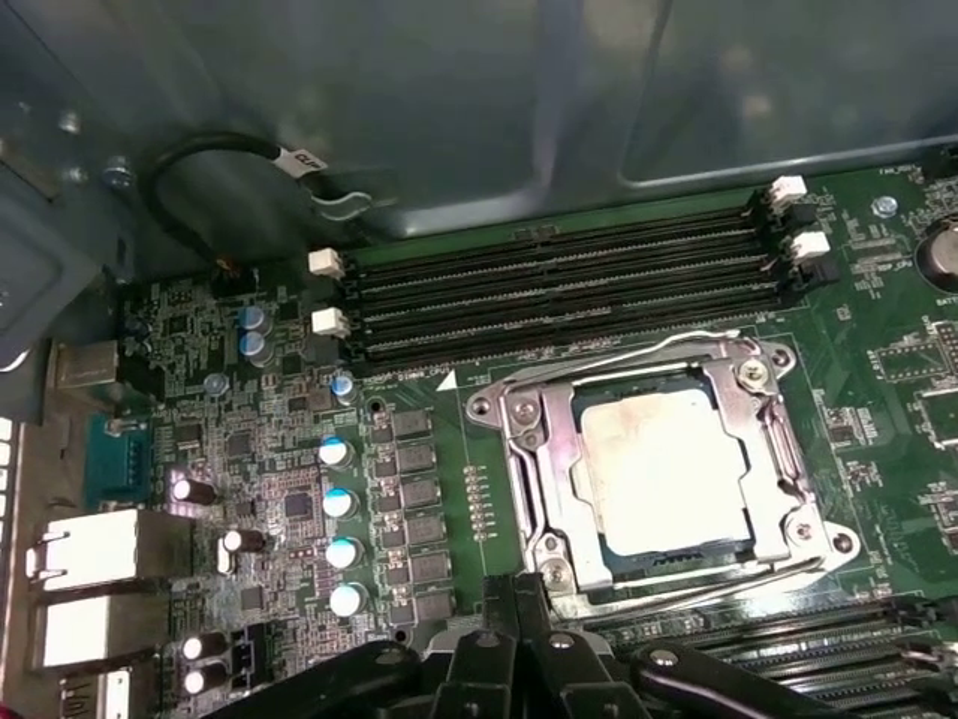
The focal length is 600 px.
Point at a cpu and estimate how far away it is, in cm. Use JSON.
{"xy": [663, 474], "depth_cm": 16.7}
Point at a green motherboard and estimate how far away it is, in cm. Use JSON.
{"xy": [268, 450], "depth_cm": 18.2}
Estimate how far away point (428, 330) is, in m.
0.191
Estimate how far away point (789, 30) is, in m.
0.146
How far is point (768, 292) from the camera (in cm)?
18.7
